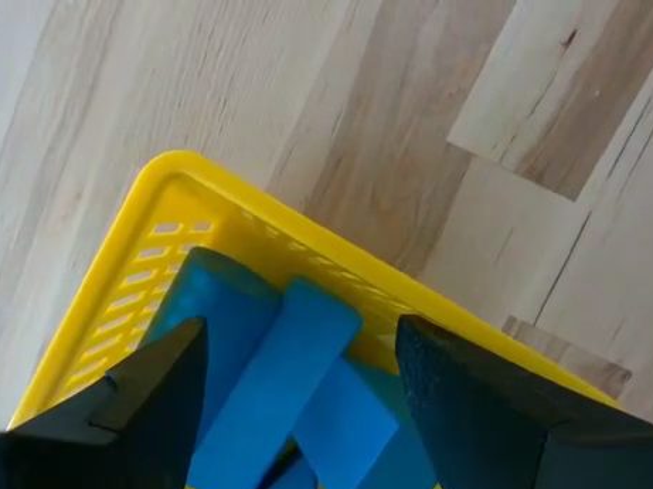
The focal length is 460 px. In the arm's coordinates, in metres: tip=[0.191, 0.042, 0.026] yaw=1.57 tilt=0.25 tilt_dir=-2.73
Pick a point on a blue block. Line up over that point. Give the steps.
Blue block: at (315, 326)
Where the gripper would land: (310, 321)
Gap right in the picture ≈ 0.001 m
Gap up in the picture ≈ -0.002 m
Picture right, in the arm's axes = (cos(yaw), sin(yaw)) = (cos(1.57), sin(1.57)) = (0.001, 1.000)
Picture up, in the arm's axes = (-sin(yaw), cos(yaw)) = (-1.000, 0.001)
Move = gap right * picture right + gap up * picture up = 0.001 * (0.001, 1.000) + (-0.002) * (-1.000, 0.001) = (0.002, 0.001) m
Target = tip + move = (0.191, 0.042) + (0.002, 0.001) = (0.193, 0.043) m
Length of the move = sqrt(0.002^2 + 0.001^2) = 0.002 m
Lined up before moving (within 0.02 m)? 0.002 < 0.02, so yes
